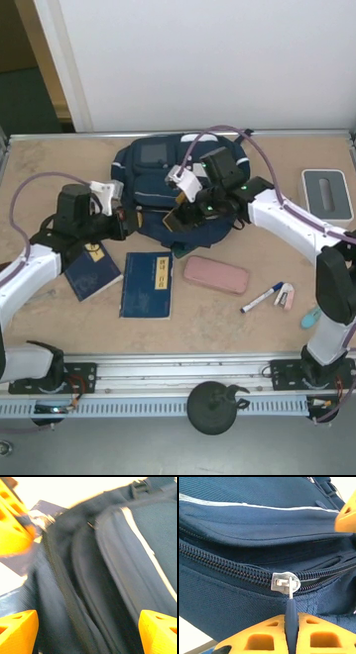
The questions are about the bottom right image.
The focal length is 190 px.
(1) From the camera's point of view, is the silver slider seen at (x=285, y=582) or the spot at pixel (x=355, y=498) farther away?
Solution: The spot at pixel (x=355, y=498)
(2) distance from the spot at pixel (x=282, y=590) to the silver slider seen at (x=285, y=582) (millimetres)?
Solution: About 5 millimetres
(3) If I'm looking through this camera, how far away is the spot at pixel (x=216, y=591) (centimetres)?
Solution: About 10.0 centimetres
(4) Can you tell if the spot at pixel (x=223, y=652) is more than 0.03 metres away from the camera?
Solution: Yes
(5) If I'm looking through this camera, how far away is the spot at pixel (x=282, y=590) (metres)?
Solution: About 0.087 metres
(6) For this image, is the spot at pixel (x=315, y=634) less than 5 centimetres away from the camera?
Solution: No
